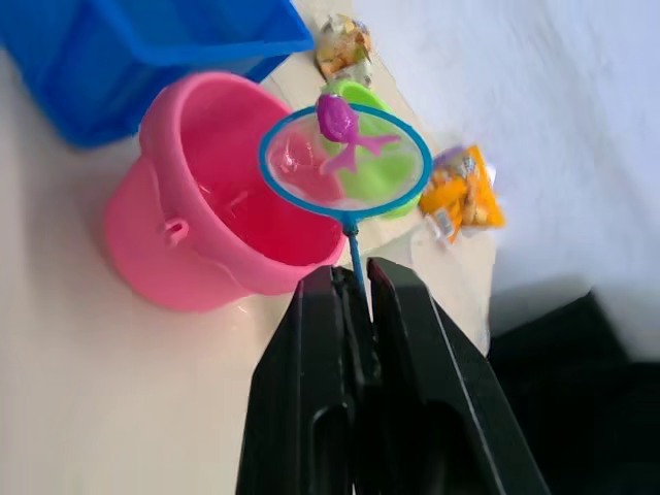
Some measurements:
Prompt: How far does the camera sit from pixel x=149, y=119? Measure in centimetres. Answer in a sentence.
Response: The depth of pixel x=149, y=119 is 18.8 centimetres.

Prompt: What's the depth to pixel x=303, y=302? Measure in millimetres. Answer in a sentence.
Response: The distance from the camera to pixel x=303, y=302 is 74 millimetres.

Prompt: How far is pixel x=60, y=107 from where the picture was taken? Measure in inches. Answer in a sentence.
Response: Pixel x=60, y=107 has a depth from the camera of 9.1 inches.

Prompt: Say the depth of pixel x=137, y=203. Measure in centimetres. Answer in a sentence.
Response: The distance between the lens and pixel x=137, y=203 is 20.1 centimetres.

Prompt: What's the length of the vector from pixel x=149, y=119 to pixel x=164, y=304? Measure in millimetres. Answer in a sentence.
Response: As the crow flies, pixel x=149, y=119 to pixel x=164, y=304 is 109 millimetres.

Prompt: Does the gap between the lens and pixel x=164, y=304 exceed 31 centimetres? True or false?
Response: False.

